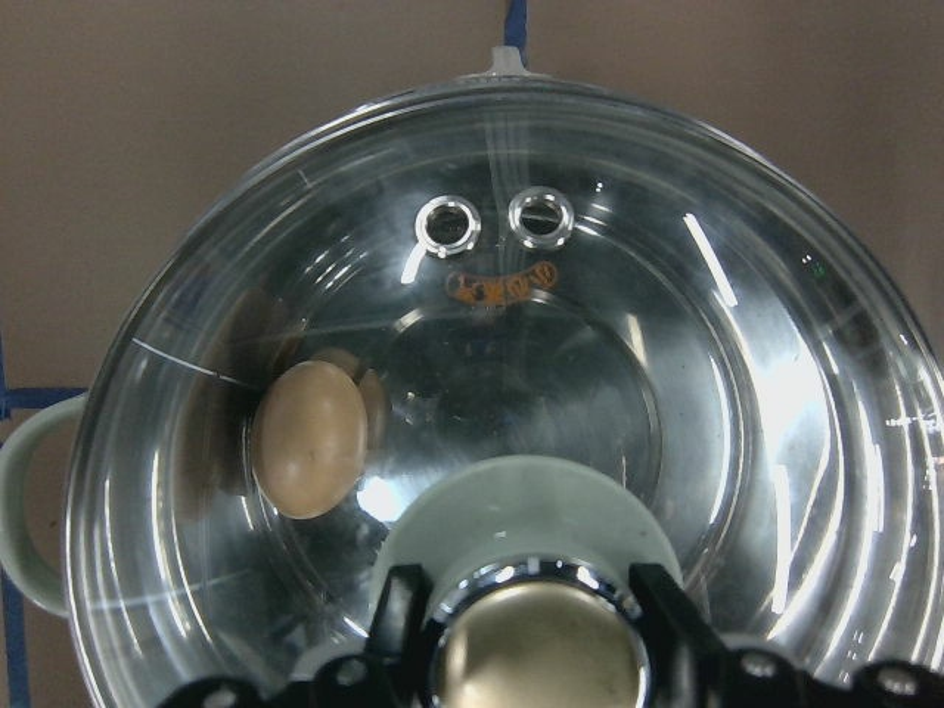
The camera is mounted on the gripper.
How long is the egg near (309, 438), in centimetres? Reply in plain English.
In real life, the egg near (309, 438) is about 5.7 centimetres long.

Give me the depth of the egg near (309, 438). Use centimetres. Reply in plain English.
In camera coordinates, the egg near (309, 438) has a depth of 24.3 centimetres.

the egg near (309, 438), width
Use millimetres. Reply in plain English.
The true width of the egg near (309, 438) is 40 millimetres.

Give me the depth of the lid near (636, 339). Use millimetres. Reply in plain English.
The depth of the lid near (636, 339) is 270 millimetres.

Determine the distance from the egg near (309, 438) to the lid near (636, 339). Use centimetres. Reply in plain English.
Between the egg near (309, 438) and the lid near (636, 339), the distance is 13.1 centimetres.

